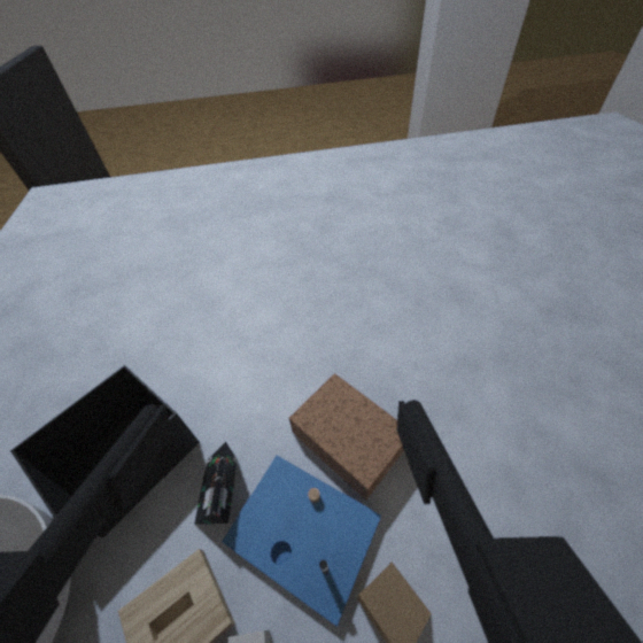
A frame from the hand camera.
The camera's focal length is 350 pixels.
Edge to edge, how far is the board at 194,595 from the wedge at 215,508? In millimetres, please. 22 millimeters
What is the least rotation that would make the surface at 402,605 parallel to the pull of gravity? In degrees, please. 38 deg
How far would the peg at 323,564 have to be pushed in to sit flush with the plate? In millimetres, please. 40 millimeters
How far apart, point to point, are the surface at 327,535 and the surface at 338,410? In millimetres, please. 115 millimeters
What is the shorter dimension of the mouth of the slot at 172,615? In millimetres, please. 14 millimeters
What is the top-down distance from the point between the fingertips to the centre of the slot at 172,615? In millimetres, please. 132 millimeters
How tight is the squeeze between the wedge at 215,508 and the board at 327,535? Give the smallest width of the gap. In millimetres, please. 8 millimeters
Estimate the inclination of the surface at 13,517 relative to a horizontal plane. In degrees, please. 64 deg
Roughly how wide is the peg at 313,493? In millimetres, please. 11 millimeters
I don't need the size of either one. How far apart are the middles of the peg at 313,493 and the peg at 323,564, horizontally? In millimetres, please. 60 millimeters
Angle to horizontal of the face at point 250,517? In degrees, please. 0 deg
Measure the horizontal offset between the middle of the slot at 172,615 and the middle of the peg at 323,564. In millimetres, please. 130 millimeters
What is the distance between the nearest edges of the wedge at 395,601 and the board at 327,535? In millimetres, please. 6 millimeters
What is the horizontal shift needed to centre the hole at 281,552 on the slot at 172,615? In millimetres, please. 97 millimeters
